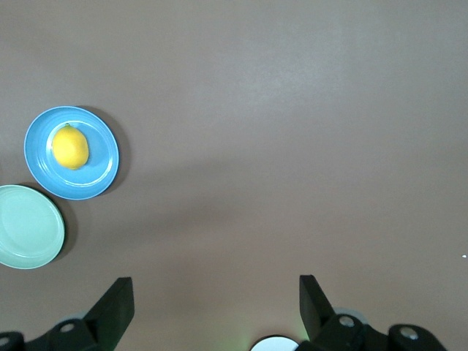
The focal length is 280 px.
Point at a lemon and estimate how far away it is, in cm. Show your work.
Position in the image: (70, 150)
Opposite edges: (57, 132), (83, 164)
Span in pixels = √((83 − 57)² + (164 − 132)²) = 41 px
Physical span ≈ 7.7 cm
Distance = focal length × physical span / span in pixels = 280 × 7.7 / 41 = 52.6 cm
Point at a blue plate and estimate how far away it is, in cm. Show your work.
Position in the image: (83, 183)
Opposite edges: (36, 117), (106, 188)
Span in pixels = √((106 − 36)² + (188 − 117)²) = 100 px
Physical span ≈ 19.9 cm
Distance = focal length × physical span / span in pixels = 280 × 19.9 / 100 = 55.7 cm
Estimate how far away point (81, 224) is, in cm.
64.5
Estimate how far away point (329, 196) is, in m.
0.623
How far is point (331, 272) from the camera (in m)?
0.661
